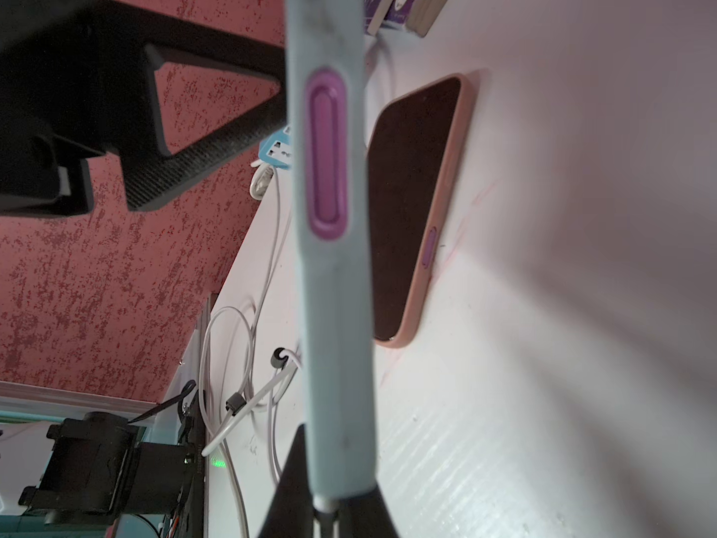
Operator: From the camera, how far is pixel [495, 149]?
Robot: 16.1 centimetres
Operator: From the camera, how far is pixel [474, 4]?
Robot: 20.1 centimetres
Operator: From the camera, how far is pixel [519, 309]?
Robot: 13.4 centimetres
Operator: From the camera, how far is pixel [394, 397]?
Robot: 17.3 centimetres
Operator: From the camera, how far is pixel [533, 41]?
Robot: 16.0 centimetres
